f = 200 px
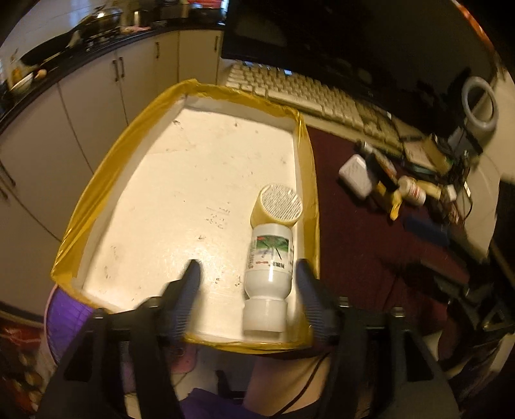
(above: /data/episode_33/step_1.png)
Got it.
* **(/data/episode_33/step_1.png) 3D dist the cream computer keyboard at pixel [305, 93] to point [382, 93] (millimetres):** 229
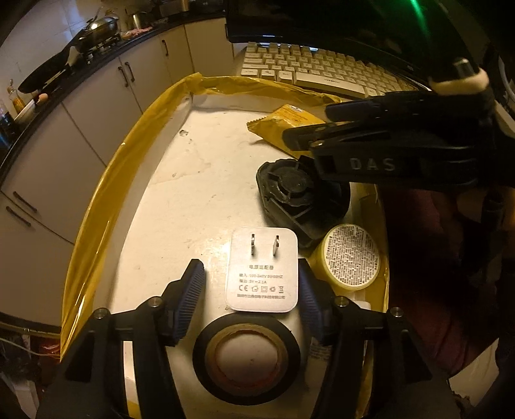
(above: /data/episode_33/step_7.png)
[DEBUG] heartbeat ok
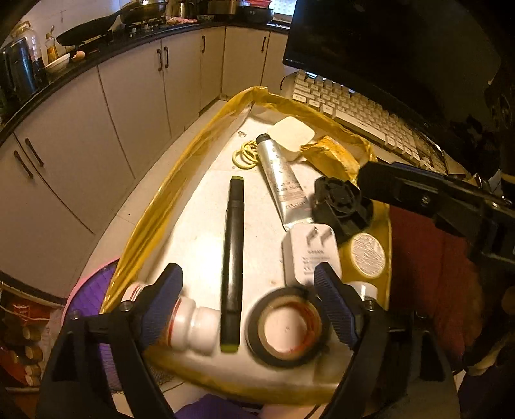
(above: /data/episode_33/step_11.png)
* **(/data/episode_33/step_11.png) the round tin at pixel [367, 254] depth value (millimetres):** 137
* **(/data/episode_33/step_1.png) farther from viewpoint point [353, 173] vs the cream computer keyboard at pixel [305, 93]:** cream computer keyboard at pixel [305, 93]
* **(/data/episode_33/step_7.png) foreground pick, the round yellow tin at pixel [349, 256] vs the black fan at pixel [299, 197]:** round yellow tin
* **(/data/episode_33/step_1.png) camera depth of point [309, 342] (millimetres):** 106
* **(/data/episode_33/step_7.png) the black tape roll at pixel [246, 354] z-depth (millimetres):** 100
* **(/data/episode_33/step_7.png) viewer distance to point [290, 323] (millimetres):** 110
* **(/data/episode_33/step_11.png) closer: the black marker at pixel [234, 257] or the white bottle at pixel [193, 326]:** white bottle
